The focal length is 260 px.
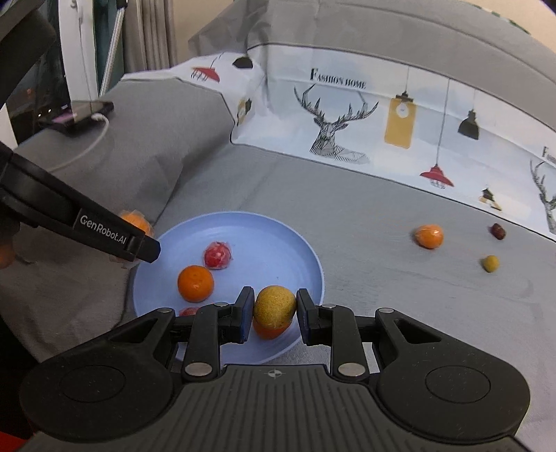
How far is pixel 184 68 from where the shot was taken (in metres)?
0.426

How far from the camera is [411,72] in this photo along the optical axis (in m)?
0.430

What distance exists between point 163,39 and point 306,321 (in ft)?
3.477

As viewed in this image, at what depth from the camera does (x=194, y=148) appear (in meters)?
0.370

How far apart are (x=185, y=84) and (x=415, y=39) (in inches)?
19.32

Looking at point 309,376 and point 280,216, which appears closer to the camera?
point 309,376

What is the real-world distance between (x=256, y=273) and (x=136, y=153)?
8.12 inches

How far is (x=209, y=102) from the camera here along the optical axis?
0.397m

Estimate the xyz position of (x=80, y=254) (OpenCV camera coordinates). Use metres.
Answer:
(-0.220, 0.023, 0.229)

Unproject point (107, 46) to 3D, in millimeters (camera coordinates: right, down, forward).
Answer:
(-561, -620, 549)

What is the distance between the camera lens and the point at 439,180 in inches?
17.76

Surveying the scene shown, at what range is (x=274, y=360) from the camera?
216mm

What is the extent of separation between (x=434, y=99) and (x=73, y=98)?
1.203 m

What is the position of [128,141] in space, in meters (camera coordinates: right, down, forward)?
(-0.185, -0.114, 0.271)

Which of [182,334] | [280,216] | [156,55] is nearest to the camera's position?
[182,334]

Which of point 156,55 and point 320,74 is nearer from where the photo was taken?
point 320,74

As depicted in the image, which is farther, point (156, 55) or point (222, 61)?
point (156, 55)

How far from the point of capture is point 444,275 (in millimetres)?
289

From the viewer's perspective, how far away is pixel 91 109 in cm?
25.4

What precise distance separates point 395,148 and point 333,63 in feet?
0.774

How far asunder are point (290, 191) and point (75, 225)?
1.130 ft

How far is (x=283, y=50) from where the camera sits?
0.494 meters

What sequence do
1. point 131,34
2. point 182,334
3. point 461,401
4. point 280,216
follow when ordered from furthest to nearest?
point 131,34 > point 280,216 > point 182,334 > point 461,401
